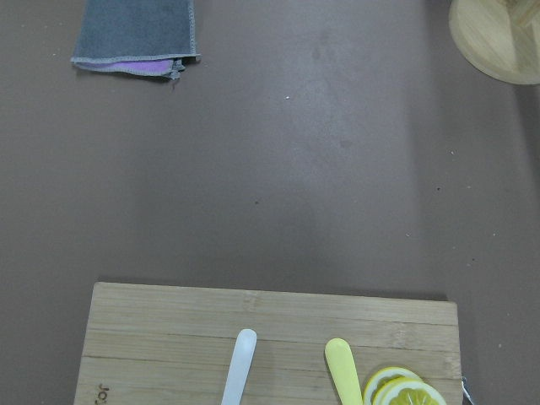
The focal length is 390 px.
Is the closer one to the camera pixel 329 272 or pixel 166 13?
pixel 329 272

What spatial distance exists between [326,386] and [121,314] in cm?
18.9

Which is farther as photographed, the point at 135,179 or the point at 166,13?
the point at 166,13

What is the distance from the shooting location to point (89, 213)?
15.26 inches

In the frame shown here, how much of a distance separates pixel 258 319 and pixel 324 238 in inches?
3.93

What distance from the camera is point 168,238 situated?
1.252 ft

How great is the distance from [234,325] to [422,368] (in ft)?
0.542

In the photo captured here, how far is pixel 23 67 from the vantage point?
432 millimetres

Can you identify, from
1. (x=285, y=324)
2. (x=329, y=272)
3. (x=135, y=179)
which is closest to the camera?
(x=285, y=324)

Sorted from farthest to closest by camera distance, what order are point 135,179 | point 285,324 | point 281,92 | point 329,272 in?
point 281,92 > point 135,179 > point 329,272 > point 285,324

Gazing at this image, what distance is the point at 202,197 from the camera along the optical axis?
39.3cm

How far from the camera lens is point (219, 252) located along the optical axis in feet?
1.240

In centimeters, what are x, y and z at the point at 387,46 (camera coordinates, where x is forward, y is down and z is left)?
(44.1, -17.5, -13.2)

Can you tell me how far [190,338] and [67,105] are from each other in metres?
0.280

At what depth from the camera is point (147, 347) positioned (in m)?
0.339

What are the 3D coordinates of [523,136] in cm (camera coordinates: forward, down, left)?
(41.1, -6.9, -26.7)

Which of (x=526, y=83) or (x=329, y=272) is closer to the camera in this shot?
(x=329, y=272)

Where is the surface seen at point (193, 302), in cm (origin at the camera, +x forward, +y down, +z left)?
(35.0, 9.1, 6.9)

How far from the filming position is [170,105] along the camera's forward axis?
1.381 ft

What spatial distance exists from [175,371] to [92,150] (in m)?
0.235

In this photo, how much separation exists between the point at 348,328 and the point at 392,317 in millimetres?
40

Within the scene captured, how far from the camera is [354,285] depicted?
36.9 cm

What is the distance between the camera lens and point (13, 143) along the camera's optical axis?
1.337ft
